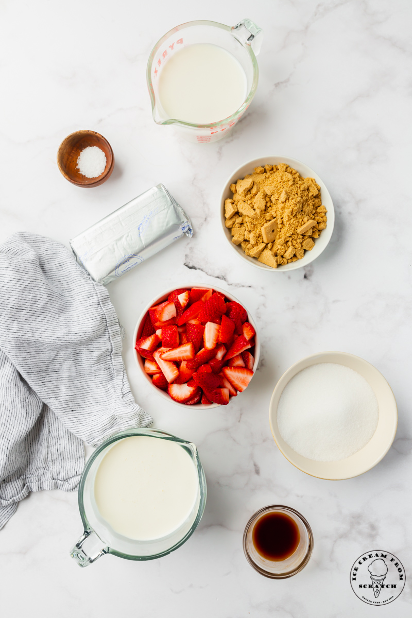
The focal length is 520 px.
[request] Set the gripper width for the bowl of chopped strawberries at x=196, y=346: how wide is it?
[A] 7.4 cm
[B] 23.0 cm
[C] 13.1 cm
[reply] C
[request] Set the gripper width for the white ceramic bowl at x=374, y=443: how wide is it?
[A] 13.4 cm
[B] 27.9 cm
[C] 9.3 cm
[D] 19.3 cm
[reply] A
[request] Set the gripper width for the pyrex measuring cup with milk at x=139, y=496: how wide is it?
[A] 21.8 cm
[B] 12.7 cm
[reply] B
